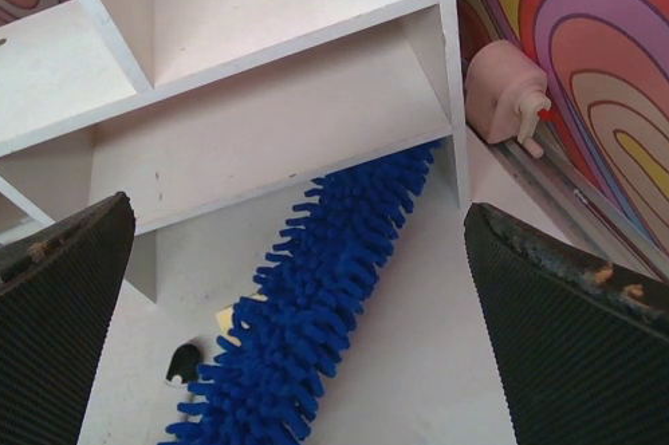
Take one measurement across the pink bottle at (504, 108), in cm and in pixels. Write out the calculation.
Actual size ≈ 9.3 cm
Endpoints: (499, 141), (515, 48)
Size in pixels = √((515 − 499)² + (141 − 48)²) = 94 px
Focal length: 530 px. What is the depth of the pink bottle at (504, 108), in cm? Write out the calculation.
Distance from the camera = focal length × actual size / size in pixels = 530 × 9.3 / 94 = 52.4 cm
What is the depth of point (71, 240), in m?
0.111
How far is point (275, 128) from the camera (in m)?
0.452
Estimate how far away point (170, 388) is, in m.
0.452
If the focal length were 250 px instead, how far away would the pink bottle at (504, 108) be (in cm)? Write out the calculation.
Distance from the camera = focal length × actual size / size in pixels = 250 × 9.3 / 94 = 24.7 cm
